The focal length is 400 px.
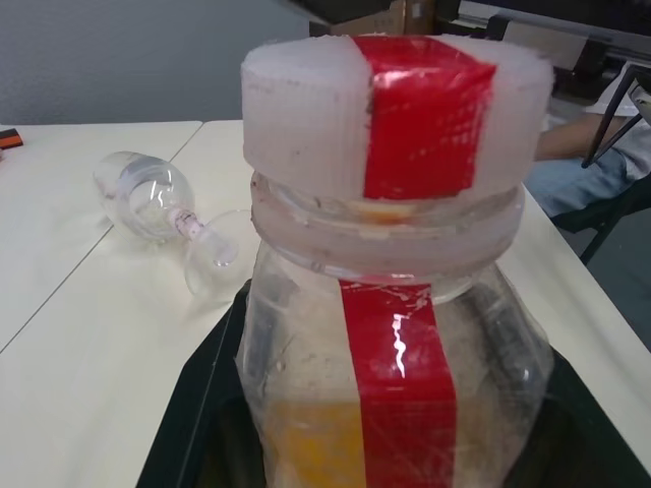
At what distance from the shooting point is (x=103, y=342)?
26.1cm

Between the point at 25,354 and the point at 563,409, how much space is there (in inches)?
11.90

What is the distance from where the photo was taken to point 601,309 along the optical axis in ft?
0.917

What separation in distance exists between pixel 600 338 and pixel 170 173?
0.335m

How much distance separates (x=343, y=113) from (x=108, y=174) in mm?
320

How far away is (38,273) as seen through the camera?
0.321 m

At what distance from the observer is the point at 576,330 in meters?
0.264

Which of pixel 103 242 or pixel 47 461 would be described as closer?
pixel 47 461

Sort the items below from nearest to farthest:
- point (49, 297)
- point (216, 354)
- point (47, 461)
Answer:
point (216, 354)
point (47, 461)
point (49, 297)

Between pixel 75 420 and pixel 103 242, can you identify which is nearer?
pixel 75 420

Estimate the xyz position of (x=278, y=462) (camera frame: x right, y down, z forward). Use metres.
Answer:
(-0.008, 0.034, 0.063)

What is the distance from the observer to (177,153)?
517 millimetres

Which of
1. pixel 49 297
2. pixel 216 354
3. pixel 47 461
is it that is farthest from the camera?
pixel 49 297

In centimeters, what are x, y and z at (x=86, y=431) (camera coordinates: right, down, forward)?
(-12.7, 9.8, 21.1)

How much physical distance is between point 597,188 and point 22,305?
1.415 m

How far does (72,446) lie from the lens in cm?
20.4

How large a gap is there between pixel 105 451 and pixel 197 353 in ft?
0.597

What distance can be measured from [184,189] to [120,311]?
10.9 centimetres

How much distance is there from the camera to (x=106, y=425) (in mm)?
213

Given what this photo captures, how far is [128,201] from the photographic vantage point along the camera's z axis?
312 millimetres

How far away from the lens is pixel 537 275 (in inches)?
12.12

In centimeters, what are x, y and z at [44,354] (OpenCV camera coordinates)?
(-18.1, 6.9, 25.5)

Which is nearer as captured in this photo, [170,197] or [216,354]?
[216,354]
